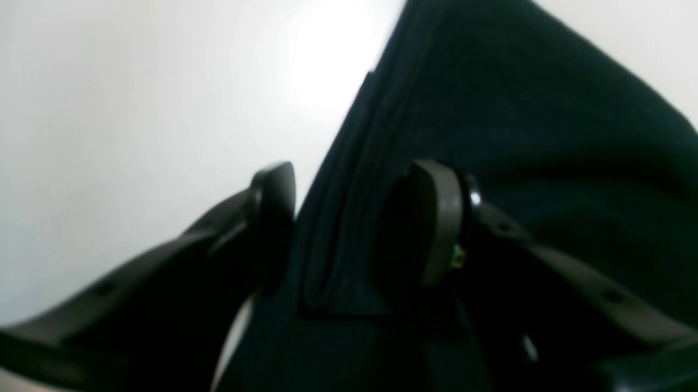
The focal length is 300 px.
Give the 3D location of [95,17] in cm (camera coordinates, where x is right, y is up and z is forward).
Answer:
(-10.0, 7.0, 11.2)

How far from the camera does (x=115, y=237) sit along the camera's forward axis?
0.11m

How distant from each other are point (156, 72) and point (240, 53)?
0.03 meters

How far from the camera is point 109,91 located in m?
0.11

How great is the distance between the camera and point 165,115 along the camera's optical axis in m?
0.12

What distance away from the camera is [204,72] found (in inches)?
4.68

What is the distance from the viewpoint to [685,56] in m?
0.17

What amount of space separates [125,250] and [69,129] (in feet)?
0.16

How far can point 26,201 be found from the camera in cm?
10.4

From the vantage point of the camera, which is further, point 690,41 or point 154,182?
point 690,41

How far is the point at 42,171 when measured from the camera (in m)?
0.11

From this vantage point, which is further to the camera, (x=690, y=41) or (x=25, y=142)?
(x=690, y=41)

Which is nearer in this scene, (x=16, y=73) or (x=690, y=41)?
(x=16, y=73)

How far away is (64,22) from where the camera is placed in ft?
0.36

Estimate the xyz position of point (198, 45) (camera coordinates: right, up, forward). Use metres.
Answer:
(-0.063, 0.062, 0.119)

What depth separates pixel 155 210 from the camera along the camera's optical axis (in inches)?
4.46

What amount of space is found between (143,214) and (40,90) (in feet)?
0.19

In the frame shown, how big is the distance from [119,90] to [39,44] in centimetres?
3.3

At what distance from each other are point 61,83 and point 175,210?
63 mm

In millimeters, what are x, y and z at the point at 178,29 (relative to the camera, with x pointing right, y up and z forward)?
(-70, 68, 117)

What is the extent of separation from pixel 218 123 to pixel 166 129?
20 mm
